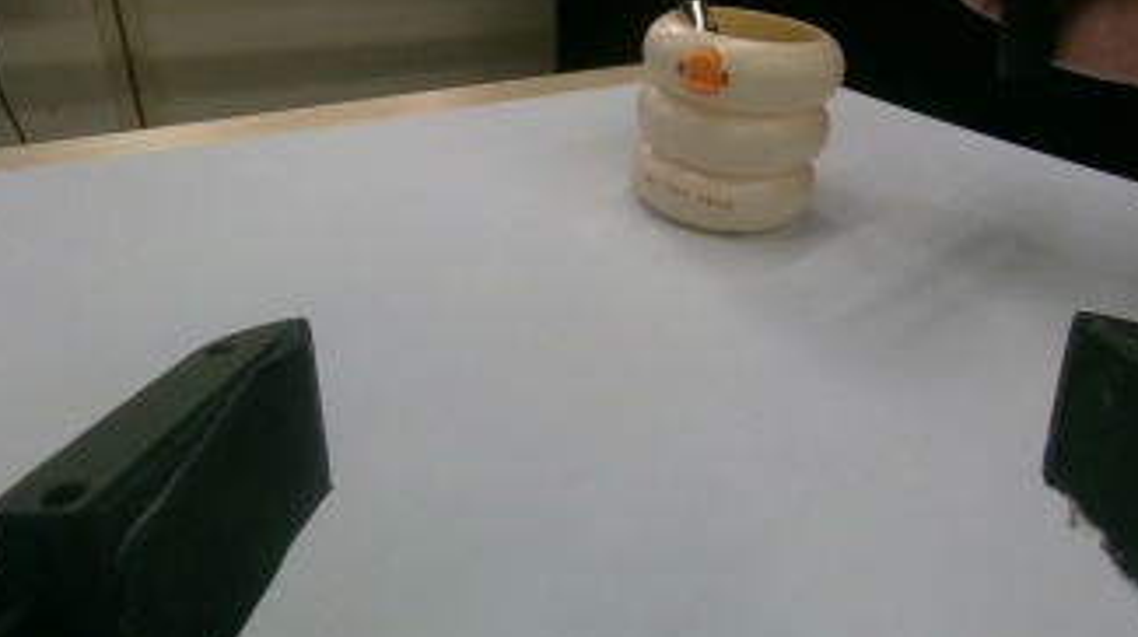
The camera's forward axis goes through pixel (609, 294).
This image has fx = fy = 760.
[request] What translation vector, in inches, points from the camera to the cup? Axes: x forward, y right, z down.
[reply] (13.8, 2.4, -3.9)
